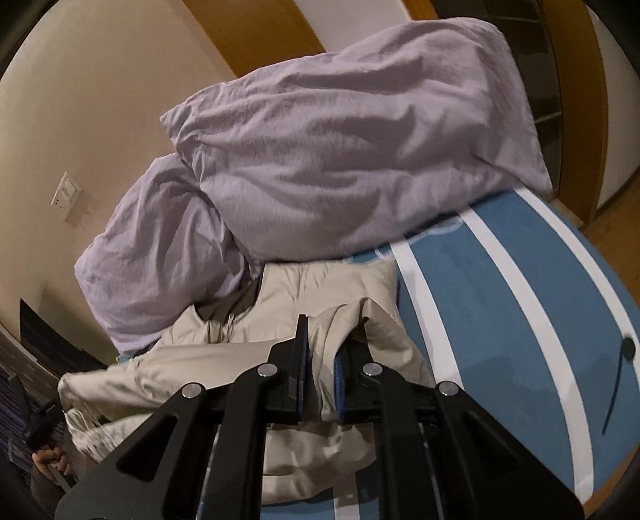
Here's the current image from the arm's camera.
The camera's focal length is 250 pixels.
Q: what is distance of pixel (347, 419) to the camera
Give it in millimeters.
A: Roughly 66 mm.
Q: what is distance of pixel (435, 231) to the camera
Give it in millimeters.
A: Roughly 364 mm.
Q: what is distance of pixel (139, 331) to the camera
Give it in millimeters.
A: Roughly 509 mm.
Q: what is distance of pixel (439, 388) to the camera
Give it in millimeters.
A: Roughly 65 mm.
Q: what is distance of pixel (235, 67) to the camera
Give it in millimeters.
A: Roughly 314 mm.
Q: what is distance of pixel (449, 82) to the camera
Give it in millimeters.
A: Roughly 250 mm.
